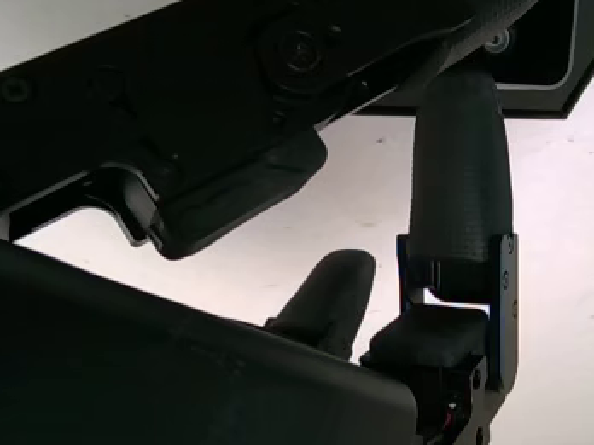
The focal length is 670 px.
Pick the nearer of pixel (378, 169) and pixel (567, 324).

pixel (378, 169)

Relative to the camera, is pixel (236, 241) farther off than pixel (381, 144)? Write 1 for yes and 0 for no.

1

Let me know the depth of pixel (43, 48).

20.9 centimetres

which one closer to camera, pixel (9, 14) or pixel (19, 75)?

pixel (19, 75)

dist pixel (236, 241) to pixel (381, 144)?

8.4 centimetres

